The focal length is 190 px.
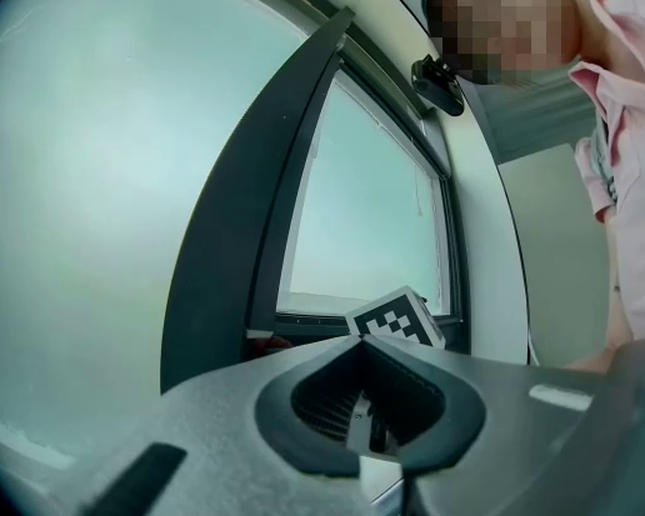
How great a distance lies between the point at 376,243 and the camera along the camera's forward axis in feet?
1.694

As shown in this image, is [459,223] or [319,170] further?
[459,223]

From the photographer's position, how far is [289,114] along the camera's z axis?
0.252 metres

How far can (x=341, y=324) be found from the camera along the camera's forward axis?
321mm

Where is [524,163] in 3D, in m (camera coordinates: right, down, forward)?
(0.977, -0.467, 0.545)

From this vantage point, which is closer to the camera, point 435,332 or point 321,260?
point 435,332

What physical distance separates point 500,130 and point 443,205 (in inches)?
55.42

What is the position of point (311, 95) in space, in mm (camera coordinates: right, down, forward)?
(-35, -339, 323)

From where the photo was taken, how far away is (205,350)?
162mm

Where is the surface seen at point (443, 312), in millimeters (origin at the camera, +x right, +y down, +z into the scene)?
(522, 254, 717)

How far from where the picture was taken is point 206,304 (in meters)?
0.171

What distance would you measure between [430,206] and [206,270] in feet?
3.140

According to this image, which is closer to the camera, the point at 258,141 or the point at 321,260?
the point at 258,141

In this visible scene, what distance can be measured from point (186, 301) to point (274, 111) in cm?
26.9

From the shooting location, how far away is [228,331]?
0.178 meters

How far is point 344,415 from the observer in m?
0.090

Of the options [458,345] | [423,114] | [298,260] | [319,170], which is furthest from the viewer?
[423,114]

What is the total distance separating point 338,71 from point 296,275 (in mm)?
667

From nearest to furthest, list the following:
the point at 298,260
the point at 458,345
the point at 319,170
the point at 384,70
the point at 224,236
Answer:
1. the point at 224,236
2. the point at 298,260
3. the point at 319,170
4. the point at 458,345
5. the point at 384,70

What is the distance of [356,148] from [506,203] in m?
0.768

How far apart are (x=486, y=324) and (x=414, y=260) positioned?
46.3 cm

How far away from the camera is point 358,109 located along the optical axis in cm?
56.9

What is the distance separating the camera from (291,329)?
0.250 meters
